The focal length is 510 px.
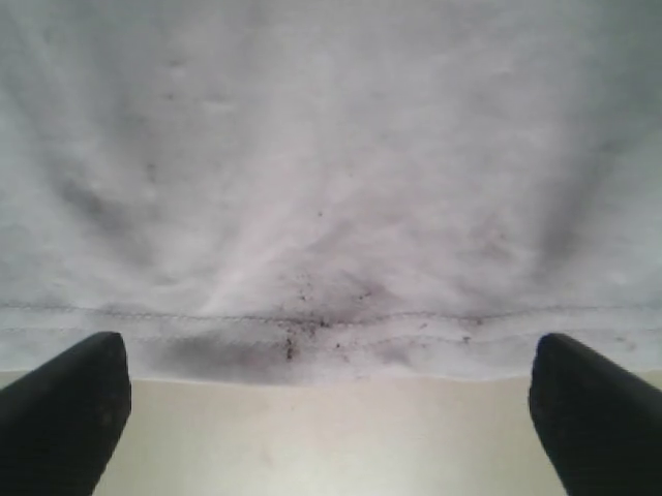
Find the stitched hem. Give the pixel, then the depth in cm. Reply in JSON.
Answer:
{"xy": [331, 326], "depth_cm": 14.1}

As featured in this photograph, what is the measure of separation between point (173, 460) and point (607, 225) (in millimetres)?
146

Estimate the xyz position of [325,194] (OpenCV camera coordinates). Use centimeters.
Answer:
(-0.1, -0.8, 12.7)

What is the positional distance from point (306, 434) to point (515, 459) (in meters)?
0.06

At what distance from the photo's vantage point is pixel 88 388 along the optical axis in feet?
0.33

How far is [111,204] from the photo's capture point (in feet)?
0.44

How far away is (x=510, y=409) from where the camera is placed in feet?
0.48

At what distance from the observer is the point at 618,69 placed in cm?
11.1

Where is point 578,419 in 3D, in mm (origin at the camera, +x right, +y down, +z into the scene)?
(49, 37, 101)

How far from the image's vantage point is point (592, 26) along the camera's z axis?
10.8 centimetres

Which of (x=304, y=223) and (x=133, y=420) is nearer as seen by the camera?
(x=304, y=223)

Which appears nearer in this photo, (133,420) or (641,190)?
(641,190)

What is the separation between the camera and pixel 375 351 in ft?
0.47

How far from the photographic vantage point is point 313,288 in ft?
0.45

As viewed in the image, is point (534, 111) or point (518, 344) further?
point (518, 344)

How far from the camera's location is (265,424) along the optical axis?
15.7cm

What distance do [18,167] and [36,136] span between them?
0.035ft

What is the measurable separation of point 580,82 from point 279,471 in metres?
0.14
